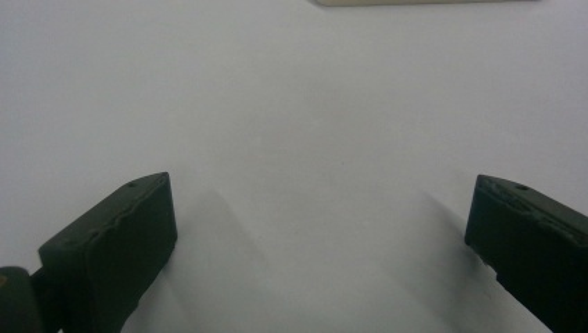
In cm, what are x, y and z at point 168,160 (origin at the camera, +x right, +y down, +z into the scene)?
(-4.5, -0.2, 10.8)

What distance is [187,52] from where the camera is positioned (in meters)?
0.13

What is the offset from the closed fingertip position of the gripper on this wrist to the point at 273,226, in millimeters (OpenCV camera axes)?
(-15, 13, -14)

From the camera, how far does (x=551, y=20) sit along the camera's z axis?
0.489 ft

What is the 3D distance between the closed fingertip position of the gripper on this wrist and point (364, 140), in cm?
2.4

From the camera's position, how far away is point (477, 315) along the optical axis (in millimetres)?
88

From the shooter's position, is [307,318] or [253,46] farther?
[253,46]

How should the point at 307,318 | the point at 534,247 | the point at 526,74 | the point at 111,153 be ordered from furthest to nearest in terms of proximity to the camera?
the point at 526,74, the point at 111,153, the point at 307,318, the point at 534,247

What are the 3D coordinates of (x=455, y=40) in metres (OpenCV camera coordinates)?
(0.076, -0.059, 0.140)

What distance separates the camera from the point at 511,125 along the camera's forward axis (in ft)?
0.39

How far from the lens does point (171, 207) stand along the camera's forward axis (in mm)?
83

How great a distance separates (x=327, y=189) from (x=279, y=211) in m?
0.02

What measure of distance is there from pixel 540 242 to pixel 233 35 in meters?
0.13

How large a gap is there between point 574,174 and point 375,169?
0.07m

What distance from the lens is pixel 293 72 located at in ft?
0.42

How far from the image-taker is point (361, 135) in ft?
0.38

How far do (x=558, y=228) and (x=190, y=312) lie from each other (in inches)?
3.59

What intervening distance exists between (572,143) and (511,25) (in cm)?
6.7

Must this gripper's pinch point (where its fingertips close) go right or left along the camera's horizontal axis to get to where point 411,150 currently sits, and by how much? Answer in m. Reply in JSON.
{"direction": "right", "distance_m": 0.035}

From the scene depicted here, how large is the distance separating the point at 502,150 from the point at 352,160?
0.06 meters

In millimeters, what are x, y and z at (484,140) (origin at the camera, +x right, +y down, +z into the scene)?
(74, -10, 115)

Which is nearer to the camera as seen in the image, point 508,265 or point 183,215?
point 508,265

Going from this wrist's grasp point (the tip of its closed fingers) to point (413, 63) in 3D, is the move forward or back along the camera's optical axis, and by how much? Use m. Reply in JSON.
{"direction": "forward", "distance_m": 0.020}

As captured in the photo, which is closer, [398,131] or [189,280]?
[189,280]

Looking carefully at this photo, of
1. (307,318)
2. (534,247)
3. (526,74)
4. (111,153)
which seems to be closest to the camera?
(534,247)

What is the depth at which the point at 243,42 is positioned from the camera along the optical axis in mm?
136

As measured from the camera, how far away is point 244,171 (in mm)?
107
